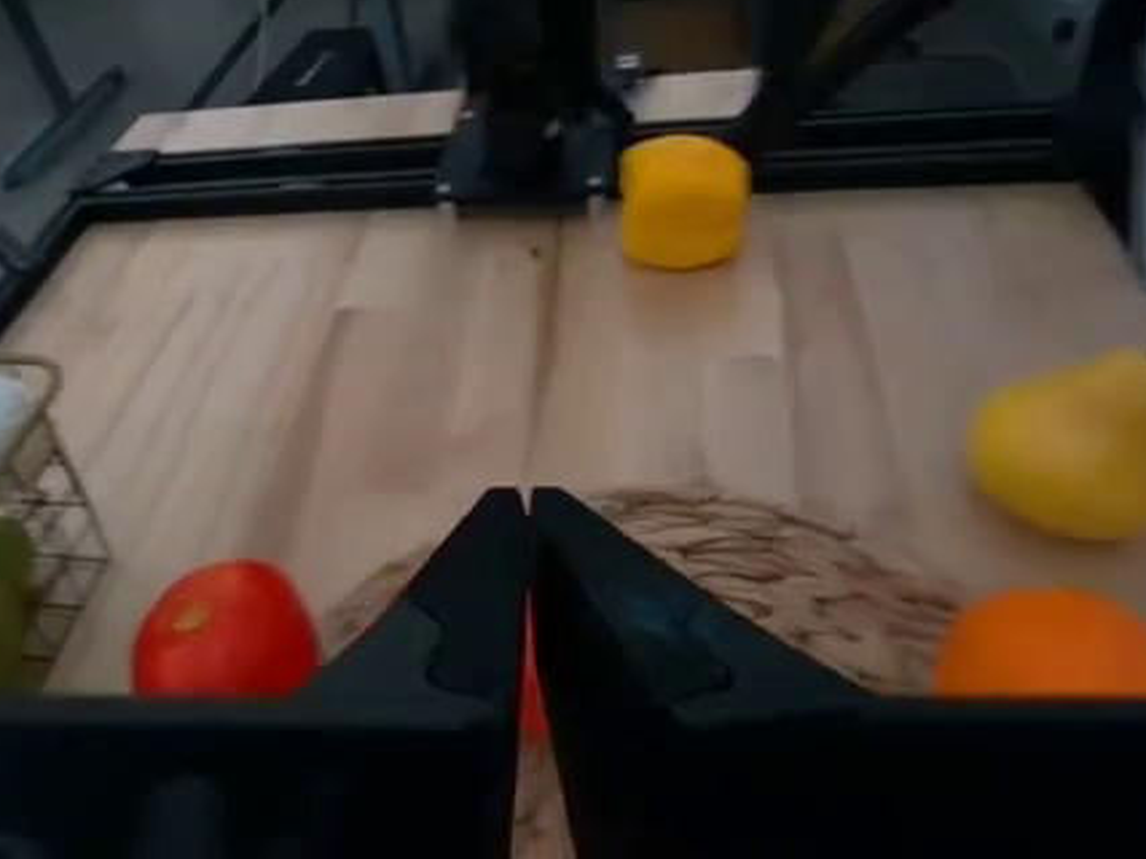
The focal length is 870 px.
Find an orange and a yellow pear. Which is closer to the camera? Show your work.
Orange: pixel (1045, 642), depth ≈ 26.4 cm
Yellow pear: pixel (1080, 430), depth ≈ 34.4 cm
Compare the depths: 26.4 < 34.4
Answer: orange
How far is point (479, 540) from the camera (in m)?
0.088
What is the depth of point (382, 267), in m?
0.605
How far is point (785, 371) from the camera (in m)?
0.475
